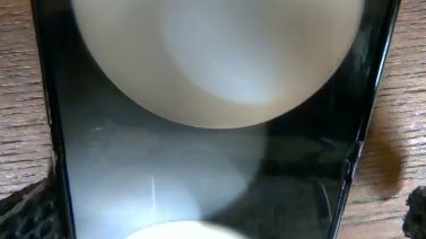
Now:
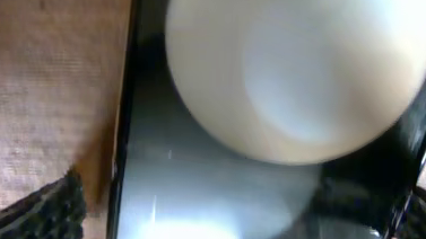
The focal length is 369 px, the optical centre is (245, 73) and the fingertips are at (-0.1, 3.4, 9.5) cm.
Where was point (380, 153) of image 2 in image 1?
[326, 102]
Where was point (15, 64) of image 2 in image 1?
out of view
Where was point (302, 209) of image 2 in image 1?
[255, 171]
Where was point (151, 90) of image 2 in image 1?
[72, 72]
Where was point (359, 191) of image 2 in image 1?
[310, 144]
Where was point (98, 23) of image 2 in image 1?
out of view
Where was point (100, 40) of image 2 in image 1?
[4, 27]
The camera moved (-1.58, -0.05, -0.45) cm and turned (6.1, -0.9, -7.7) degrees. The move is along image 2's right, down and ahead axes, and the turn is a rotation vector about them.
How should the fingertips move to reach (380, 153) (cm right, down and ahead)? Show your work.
In image 1: (326, 102)
Lens distortion: small
With the camera's turn undone = (326, 102) rotated by (-6.1, 0.9, 7.7) degrees = (326, 153)
Parallax in x = 326 − 380 = -54 px
Pixels from centre = 326 − 245 = 81 px
Depth = (focal length × move right − pixels from centre × move ahead) ÷ parallax = (369 × (-1.58) − 81 × (-0.45)) ÷ (-54) = (-583.02 − (-36.45)) ÷ (-54) = -546.57 ÷ (-54) = 10.1 cm
Right of the camera = (x − centre x) × depth ÷ focal length = (380 − 245) × 10.1 ÷ 369 = 3.7 cm
Down from the camera = (y − centre y) × depth ÷ focal length = (153 − 73) × 10.1 ÷ 369 = 2.2 cm
Offset = (right, down, depth) − fingertips = (3.7, 2.2, 10.1) − (-0.1, 3.4, 9.5) = (3.8, -1.2, 0.6) cm
If I closed now, would that point be between the fingertips? maybe
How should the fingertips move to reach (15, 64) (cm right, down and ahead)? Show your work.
In image 1: out of view, so can't triangulate
Depth ≈ 8.7 cm
Right of the camera = (x − centre x) × depth ÷ focal length = (15 − 245) × 8.7 ÷ 369 = -5.4 cm
Down from the camera = (y − centre y) × depth ÷ focal length = (64 − 73) × 8.7 ÷ 369 = -0.2 cm
Offset = (right, down, depth) − fingertips = (-5.4, -0.2, 8.7) − (-0.1, 3.4, 9.5) = (-5.3, -3.6, -0.8) cm
If I closed now, would that point be between the fingertips? no
